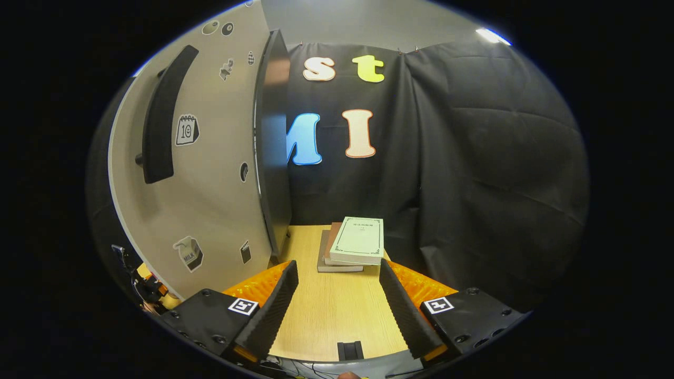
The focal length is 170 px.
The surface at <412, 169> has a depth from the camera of 75 cm.
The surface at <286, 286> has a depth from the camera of 11 cm.
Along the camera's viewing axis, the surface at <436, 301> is 6 cm out.
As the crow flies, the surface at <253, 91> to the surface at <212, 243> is 35 cm.
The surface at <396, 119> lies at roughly 75 cm from the camera.
